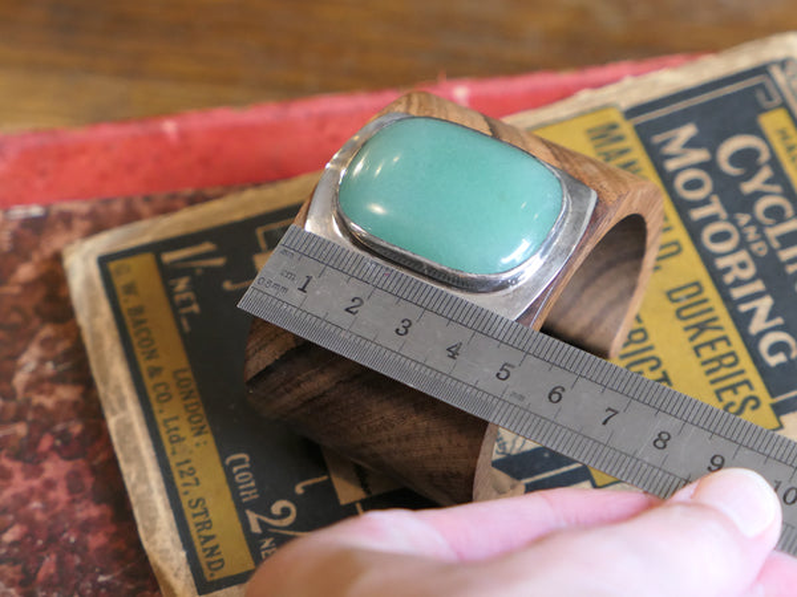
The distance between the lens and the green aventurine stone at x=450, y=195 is 24.1 centimetres.
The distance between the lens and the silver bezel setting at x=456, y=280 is 23.8 centimetres.
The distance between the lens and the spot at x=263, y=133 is 32.8 centimetres.
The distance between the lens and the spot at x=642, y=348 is 29.2 centimetres.
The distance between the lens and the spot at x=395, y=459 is 25.5 centimetres.
